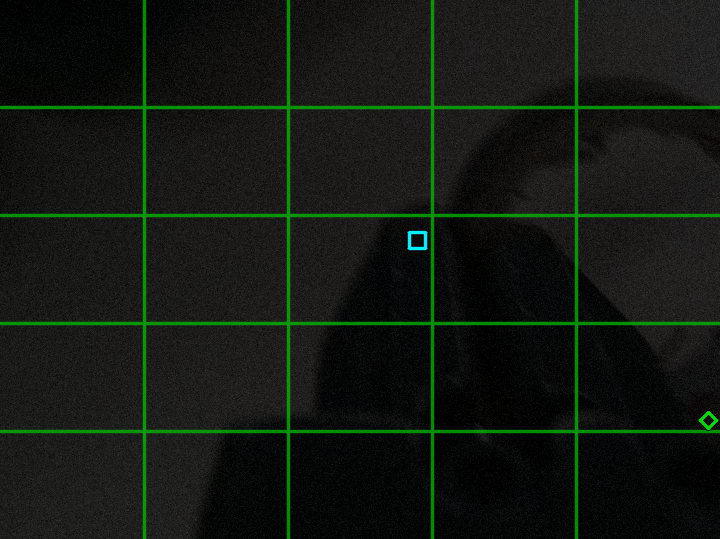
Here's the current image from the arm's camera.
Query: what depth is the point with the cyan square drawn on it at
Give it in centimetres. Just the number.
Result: 9.0
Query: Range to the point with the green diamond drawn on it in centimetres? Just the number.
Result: 9.8
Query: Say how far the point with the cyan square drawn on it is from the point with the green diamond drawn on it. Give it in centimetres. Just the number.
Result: 5.0
